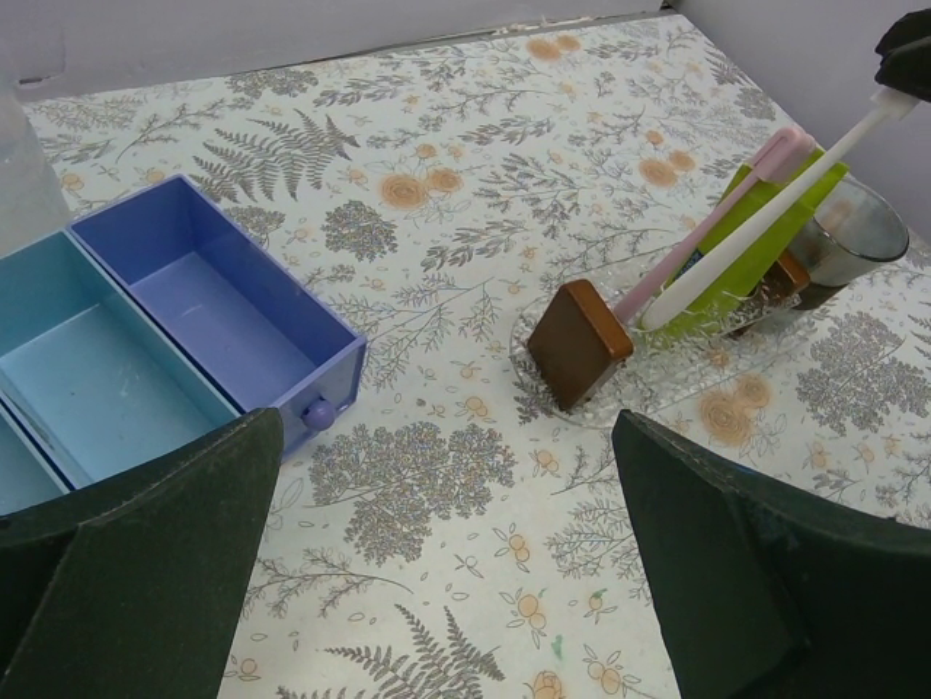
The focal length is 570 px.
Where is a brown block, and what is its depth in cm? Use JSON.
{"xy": [576, 345], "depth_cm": 36.2}
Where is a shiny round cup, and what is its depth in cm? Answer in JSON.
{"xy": [854, 233], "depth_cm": 43.5}
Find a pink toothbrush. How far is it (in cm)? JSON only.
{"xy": [790, 146], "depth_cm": 28.8}
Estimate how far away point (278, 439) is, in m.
0.150
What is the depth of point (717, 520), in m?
0.093
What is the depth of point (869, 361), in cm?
49.2
